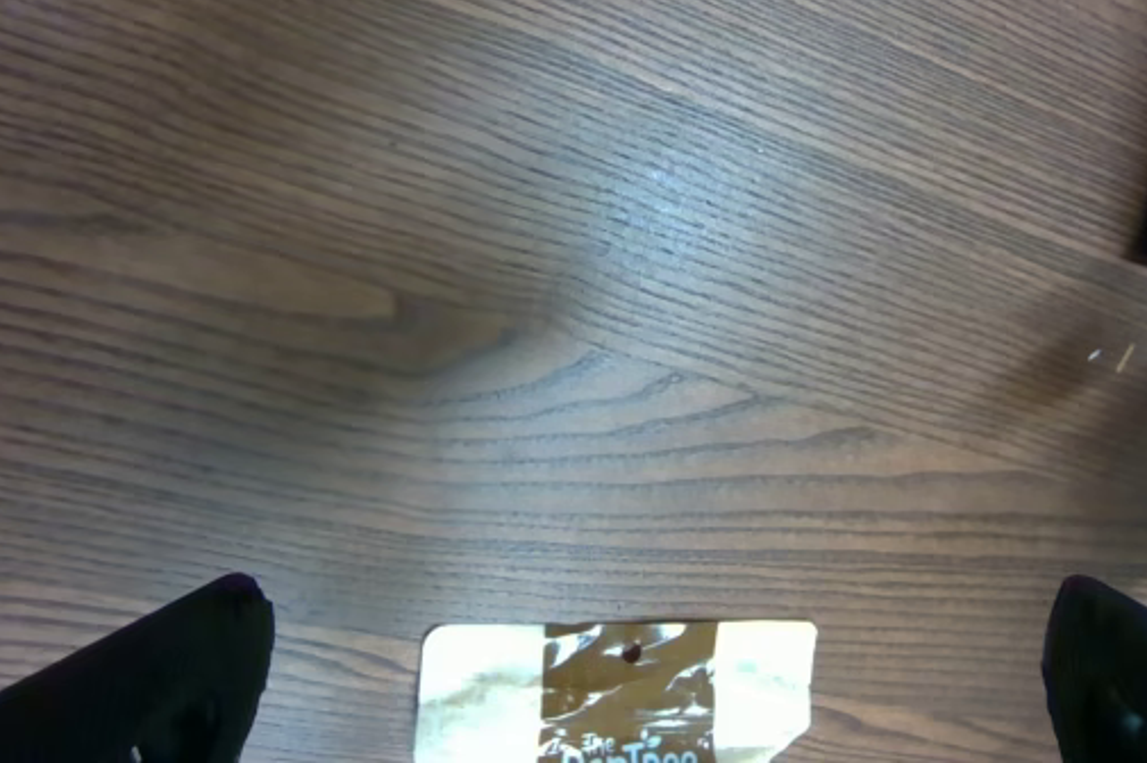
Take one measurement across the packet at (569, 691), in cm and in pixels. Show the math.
Physical span ≈ 16.0 cm
Endpoints: (419, 691), (807, 691)
Span in pixels = 807 - 419 = 388 px
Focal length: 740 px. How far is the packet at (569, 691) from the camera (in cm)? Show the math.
Depth = focal length · physical span / span in pixels = 740 · 16.0 / 388 = 30.5 cm
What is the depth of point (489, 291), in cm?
24.7
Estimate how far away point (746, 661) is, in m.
0.302
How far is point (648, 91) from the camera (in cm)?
24.4
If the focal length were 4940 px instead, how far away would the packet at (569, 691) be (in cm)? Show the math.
Depth = focal length · physical span / span in pixels = 4940 · 16.0 / 388 = 203.7 cm
